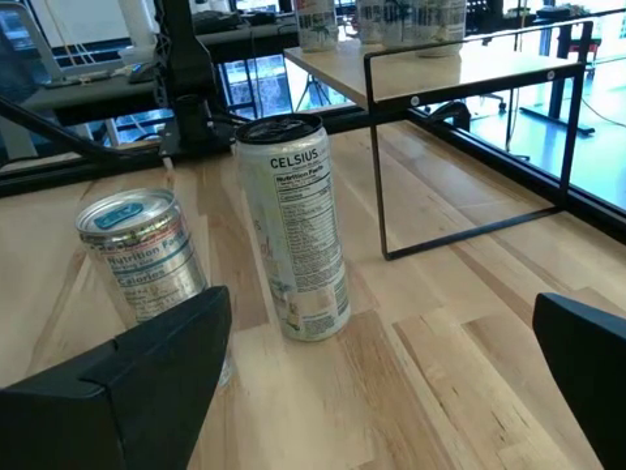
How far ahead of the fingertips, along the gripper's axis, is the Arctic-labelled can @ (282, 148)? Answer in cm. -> about 14.4 cm
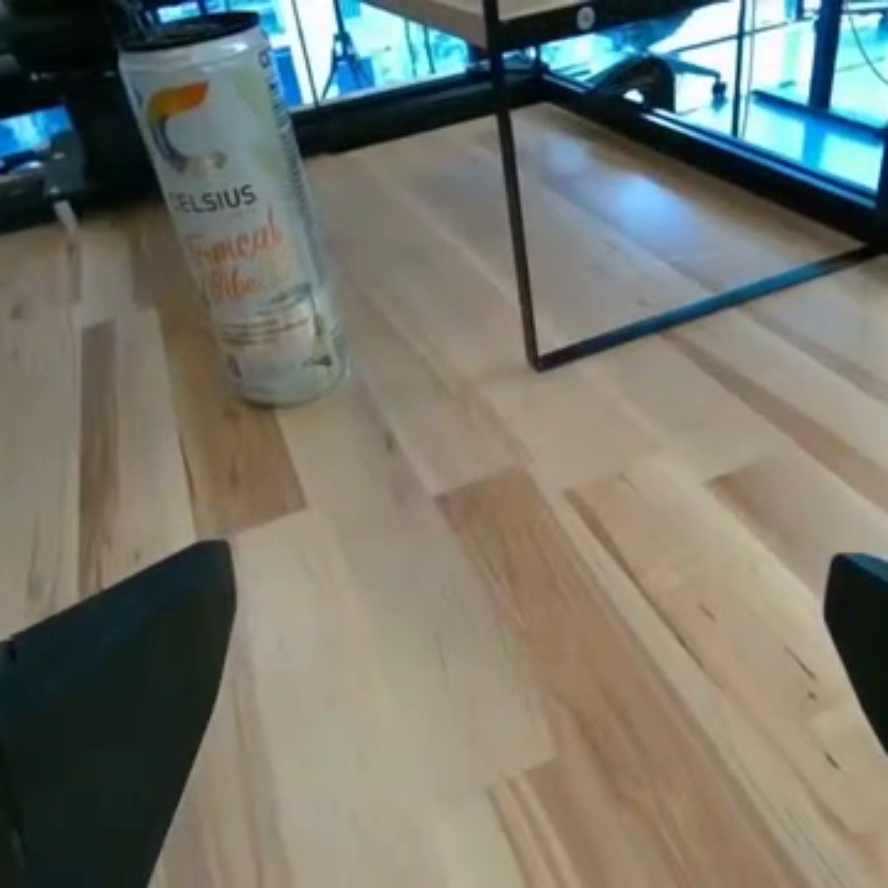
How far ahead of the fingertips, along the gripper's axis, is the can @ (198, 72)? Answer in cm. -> about 21.4 cm
